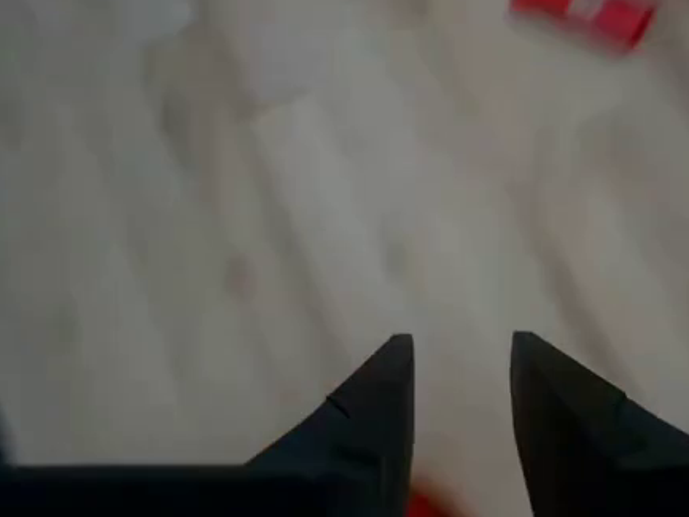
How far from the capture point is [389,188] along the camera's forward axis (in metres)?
0.309

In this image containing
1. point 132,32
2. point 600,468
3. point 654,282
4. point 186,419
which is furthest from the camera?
point 132,32

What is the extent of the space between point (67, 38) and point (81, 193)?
10.4 cm

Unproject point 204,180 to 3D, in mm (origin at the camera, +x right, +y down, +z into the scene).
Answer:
(-84, -48, 328)

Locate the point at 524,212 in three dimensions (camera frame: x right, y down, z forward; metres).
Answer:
(0.106, -0.027, 0.295)

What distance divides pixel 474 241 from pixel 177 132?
19.5cm

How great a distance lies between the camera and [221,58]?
0.337 metres

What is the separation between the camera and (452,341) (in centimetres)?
29.1

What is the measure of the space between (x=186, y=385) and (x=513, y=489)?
196mm

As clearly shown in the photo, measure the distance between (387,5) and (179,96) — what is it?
14.3 cm

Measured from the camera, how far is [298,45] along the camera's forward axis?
0.330 meters

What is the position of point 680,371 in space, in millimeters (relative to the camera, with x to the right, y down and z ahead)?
(189, 64, 269)

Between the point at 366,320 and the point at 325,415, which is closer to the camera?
the point at 325,415

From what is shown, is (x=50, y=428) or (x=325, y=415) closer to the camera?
(x=325, y=415)

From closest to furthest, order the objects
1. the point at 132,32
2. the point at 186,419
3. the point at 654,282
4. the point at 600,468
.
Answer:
the point at 600,468
the point at 654,282
the point at 186,419
the point at 132,32

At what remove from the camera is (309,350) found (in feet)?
0.997

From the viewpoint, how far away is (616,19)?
29.6 cm

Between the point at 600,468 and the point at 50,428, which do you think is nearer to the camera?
the point at 600,468

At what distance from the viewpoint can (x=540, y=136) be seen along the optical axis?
0.981 feet

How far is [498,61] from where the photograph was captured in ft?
1.014

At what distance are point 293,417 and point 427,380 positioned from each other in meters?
0.080

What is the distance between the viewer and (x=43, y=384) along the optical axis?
327mm
